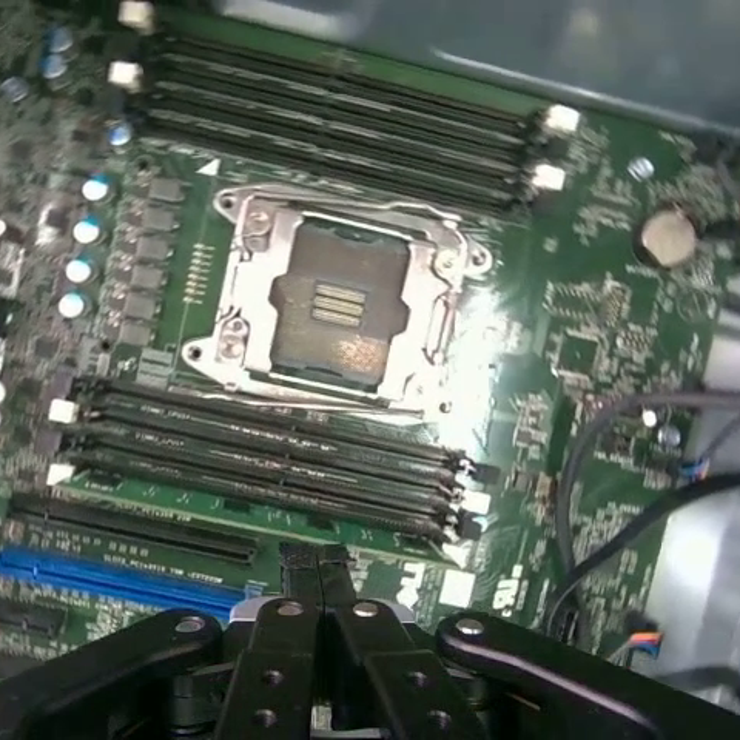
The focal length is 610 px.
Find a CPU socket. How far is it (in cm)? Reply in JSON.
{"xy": [338, 312], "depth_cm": 21.9}
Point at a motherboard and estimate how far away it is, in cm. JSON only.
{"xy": [272, 289], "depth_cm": 21.7}
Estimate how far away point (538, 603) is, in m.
0.231
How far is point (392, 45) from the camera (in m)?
0.212
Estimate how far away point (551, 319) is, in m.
0.225
